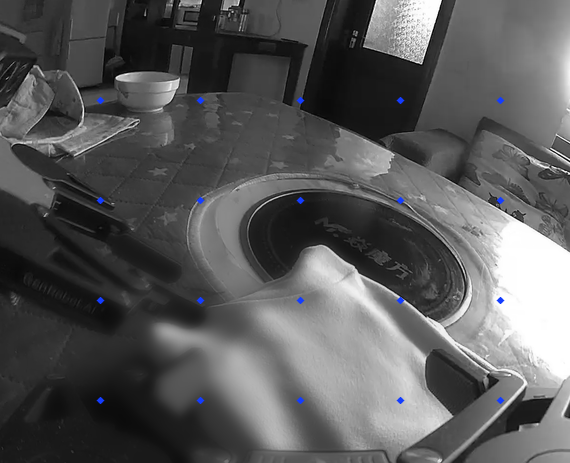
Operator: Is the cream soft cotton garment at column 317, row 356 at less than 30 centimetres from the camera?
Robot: Yes
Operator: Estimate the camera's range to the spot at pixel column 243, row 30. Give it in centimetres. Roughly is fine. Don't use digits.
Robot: Two hundred forty-four centimetres
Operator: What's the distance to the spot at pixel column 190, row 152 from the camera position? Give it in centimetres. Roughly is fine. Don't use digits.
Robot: Forty-eight centimetres
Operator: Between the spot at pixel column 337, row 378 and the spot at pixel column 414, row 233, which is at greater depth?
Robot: The spot at pixel column 414, row 233
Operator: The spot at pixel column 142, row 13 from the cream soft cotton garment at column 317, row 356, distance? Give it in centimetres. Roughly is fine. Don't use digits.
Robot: Four hundred seventy centimetres
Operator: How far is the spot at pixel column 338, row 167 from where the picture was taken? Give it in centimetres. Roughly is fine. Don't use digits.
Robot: Fifty-three centimetres
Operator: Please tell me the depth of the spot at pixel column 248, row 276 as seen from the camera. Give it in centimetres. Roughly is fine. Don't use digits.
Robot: Twenty-nine centimetres
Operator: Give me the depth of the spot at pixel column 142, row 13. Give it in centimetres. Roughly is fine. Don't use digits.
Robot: Three hundred fifty-six centimetres
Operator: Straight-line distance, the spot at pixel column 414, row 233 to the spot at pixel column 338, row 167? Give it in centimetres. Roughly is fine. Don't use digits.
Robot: Seventeen centimetres
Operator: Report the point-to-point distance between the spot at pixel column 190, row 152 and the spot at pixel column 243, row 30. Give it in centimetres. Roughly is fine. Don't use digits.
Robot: Two hundred forty-four centimetres
